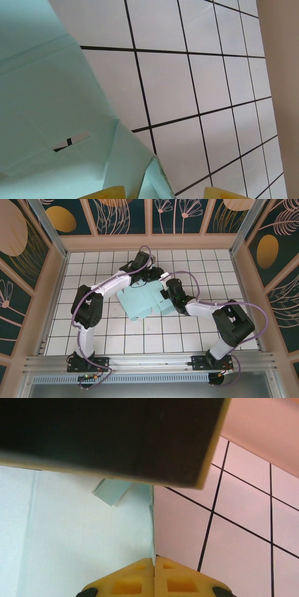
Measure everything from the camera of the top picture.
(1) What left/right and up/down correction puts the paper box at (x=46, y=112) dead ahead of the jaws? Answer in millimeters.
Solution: Left: 99 millimeters / up: 6 millimeters.
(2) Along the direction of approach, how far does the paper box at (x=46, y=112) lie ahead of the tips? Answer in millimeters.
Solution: 85 millimeters.
